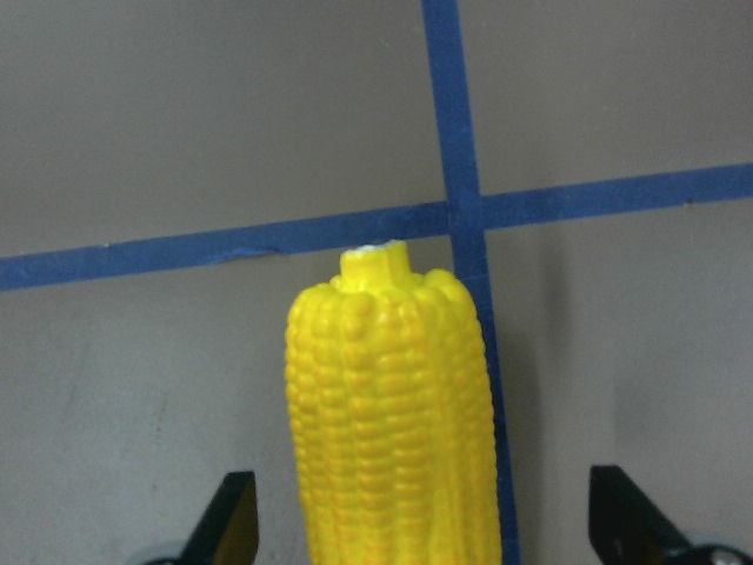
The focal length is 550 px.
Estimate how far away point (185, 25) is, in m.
0.157
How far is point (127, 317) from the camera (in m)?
0.167
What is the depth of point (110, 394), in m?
0.170
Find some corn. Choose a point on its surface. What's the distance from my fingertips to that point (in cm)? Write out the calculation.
Where the fingertips would meet: pixel (419, 481), depth: about 16.0 cm
Corn: pixel (391, 399), depth: about 12.0 cm
Forward = object depth - fingertip depth = 12.0 - 16.0 = -4.0 cm
Right of the fingertips: about -0.9 cm
Down from the fingertips: about -3.2 cm
Total distance = sqrt(forward^2 + right^2 + down^2) = sqrt((-4.0)^2 + (-0.9)^2 + (-3.2)^2) = 5.2 cm
